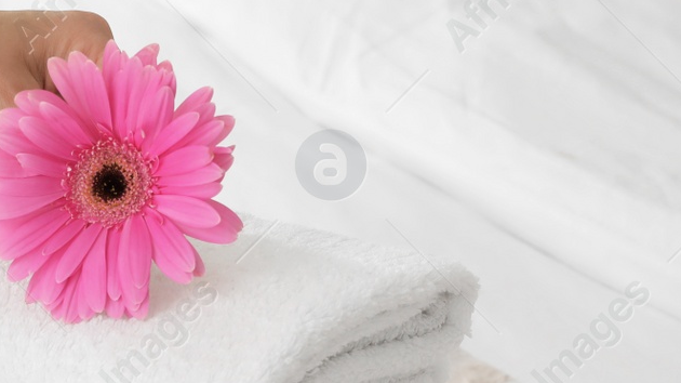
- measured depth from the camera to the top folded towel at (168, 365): 1006 millimeters
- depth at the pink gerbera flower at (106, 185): 1046 millimeters
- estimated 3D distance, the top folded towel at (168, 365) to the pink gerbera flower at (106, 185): 90 millimeters
